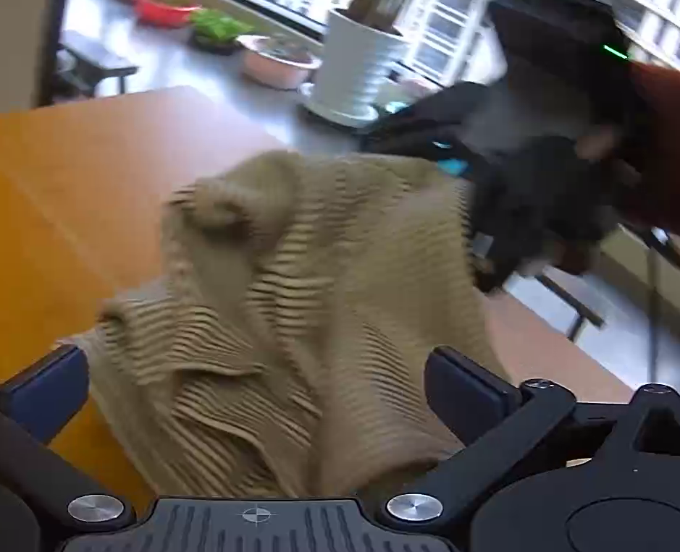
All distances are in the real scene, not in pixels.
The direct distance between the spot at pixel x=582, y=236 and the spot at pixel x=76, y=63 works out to 147.4 cm.
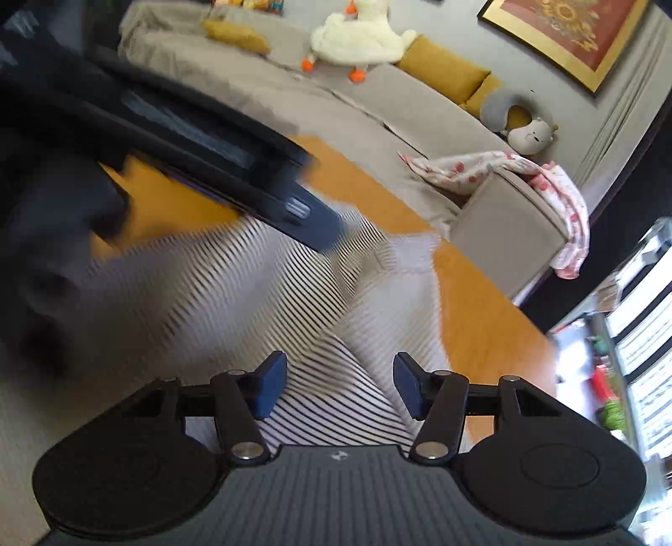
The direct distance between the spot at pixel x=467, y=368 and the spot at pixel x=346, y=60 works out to 145.8 cm.
